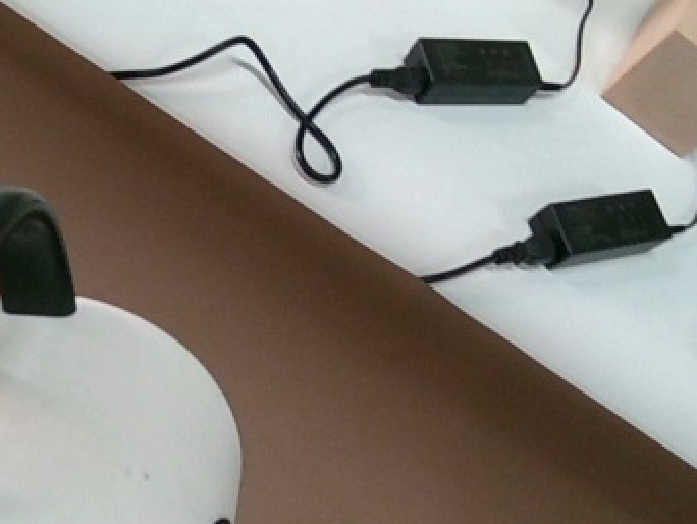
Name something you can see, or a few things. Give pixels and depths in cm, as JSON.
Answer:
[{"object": "cup", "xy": [84, 457], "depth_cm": 12.7}]

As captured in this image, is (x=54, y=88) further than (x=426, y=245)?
No

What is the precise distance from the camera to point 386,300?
0.552 metres

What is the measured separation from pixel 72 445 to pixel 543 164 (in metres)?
0.599

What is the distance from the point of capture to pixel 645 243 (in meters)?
0.656

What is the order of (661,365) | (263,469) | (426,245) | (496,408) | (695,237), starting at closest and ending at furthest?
(263,469)
(496,408)
(426,245)
(661,365)
(695,237)

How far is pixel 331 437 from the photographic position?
49.5cm

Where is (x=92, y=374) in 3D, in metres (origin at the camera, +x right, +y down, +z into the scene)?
(-0.048, 0.021, 0.144)

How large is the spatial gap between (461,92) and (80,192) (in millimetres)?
321

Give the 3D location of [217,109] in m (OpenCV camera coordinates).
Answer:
(-0.097, -0.111, 0.573)

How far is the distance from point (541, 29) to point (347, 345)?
386 millimetres

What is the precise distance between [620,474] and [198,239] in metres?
0.336

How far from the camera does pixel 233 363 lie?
0.489 meters

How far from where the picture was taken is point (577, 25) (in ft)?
2.524

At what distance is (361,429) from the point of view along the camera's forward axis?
505mm

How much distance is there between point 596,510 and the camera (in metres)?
0.551

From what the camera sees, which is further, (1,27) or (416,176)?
(416,176)

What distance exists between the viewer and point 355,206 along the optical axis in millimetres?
588
